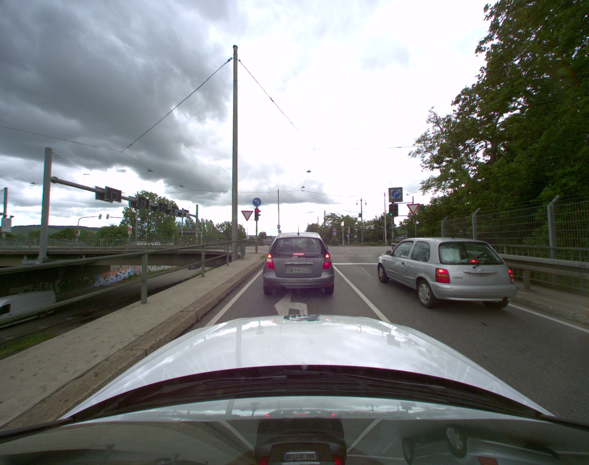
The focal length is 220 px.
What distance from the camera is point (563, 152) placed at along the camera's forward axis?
25.9ft

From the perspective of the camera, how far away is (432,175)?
19.2m

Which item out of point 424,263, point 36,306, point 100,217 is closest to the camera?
point 424,263

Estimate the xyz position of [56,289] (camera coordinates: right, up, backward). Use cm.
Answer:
(-2484, -594, -2258)

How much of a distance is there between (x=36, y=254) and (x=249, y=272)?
20292 mm

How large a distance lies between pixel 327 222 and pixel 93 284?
5942 centimetres

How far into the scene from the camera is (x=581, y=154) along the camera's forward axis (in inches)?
272

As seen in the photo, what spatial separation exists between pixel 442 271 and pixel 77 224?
61.8 metres

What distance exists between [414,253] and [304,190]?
32513mm

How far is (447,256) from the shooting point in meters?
4.02

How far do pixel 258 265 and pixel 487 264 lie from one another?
25.6 ft

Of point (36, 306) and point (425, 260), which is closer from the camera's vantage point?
point (425, 260)

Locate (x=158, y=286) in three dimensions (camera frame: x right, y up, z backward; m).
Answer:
(-23.05, -9.07, -36.32)

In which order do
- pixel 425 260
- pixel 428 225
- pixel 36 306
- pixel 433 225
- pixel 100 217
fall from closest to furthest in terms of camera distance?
pixel 425 260, pixel 433 225, pixel 428 225, pixel 36 306, pixel 100 217

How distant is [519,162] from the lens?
29.1 feet

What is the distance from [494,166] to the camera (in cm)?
957

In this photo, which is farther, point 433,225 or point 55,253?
point 55,253

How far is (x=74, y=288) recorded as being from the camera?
3320 centimetres

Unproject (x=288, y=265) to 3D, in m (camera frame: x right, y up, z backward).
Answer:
(-0.23, -0.79, -5.17)

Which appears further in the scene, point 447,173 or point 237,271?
point 447,173

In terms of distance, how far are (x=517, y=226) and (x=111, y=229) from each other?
79.3m

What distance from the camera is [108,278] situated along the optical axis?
3925 cm

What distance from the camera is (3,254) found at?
680 inches
